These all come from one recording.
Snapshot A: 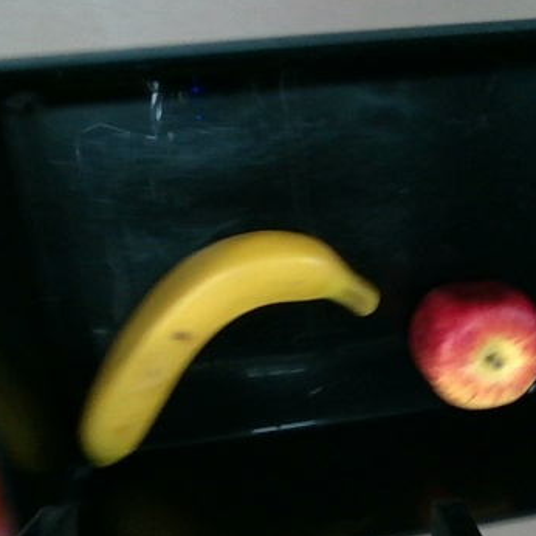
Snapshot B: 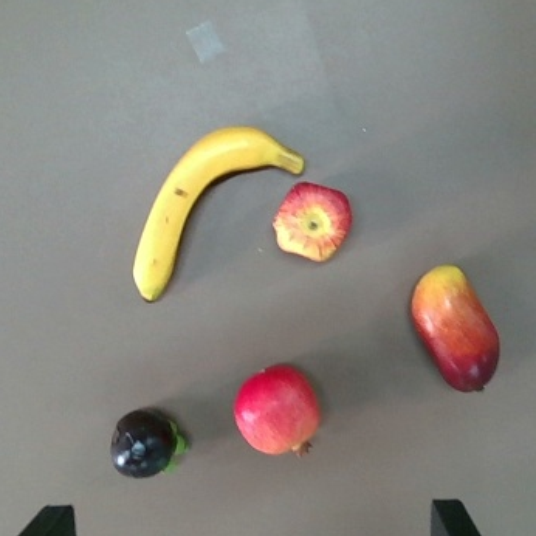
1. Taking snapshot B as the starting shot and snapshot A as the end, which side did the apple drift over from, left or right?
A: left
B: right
A: left
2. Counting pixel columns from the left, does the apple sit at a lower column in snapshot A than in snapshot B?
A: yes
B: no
B: no
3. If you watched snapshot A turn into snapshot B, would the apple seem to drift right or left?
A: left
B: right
A: left
